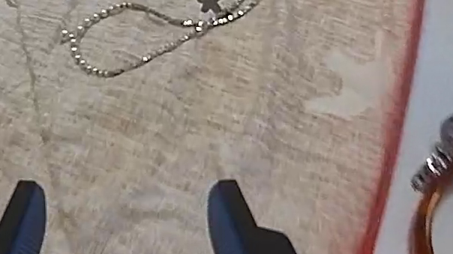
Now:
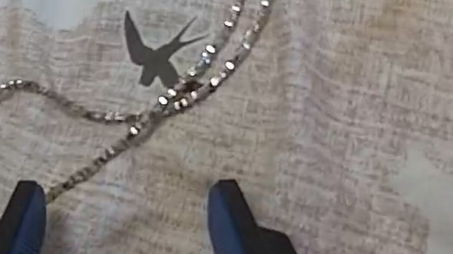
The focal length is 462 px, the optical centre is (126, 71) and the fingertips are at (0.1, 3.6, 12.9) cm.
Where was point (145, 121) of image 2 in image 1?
[203, 27]
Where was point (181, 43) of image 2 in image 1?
out of view
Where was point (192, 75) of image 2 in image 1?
[229, 10]
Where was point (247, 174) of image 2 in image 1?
[253, 51]
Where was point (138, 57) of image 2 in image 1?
out of view
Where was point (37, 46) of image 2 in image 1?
out of view
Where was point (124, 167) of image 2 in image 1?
[191, 45]
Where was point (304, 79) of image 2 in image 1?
[284, 15]
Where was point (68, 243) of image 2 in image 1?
[158, 77]
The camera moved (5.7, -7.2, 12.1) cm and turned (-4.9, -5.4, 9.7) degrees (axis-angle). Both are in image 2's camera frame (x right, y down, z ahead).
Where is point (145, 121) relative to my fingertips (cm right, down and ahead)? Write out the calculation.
Match in image 1: (203, 27)
Lens distortion: small
With the camera's turn undone = (203, 27) rotated by (4.9, 5.4, -9.7) degrees = (237, -31)
Disparity in y = -31 - 121 = -152 px
Pixels from centre = -31 - 71 = -102 px
Depth = (focal length * move down - pixels from centre * move ahead) / disparity = (462 * (-7.2) - (-102) * 12.1) / (-152) = (-3326.4 - (-1234.2)) / (-152) = -2092.2 / (-152) = 13.8 cm
Right of the camera = (x - centre x) * depth / focal length = (145 - 126) * 13.8 / 462 = 0.6 cm
Down from the camera = (y - centre y) * depth / focal length = (121 - 71) * 13.8 / 462 = 1.5 cm
Offset = (right, down, depth) - fingertips = (0.6, 1.5, 13.8) - (0.1, 3.6, 12.9) = (0.5, -2.1, 0.9) cm
If I closed now, would that point be between the fingertips? no
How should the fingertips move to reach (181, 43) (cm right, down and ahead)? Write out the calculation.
Match in image 1: out of view, so can't triangulate
Estimated depth: about 14.2 cm
Right of the camera = (x - centre x) * depth / focal length = (181 - 126) * 14.2 / 462 = 1.7 cm
Down from the camera = (y - centre y) * depth / focal length = (43 - 71) * 14.2 / 462 = -0.9 cm
Offset = (right, down, depth) - fingertips = (1.7, -0.9, 14.2) - (0.1, 3.6, 12.9) = (1.6, -4.5, 1.3) cm
If I closed now, would that point be between the fingertips? no
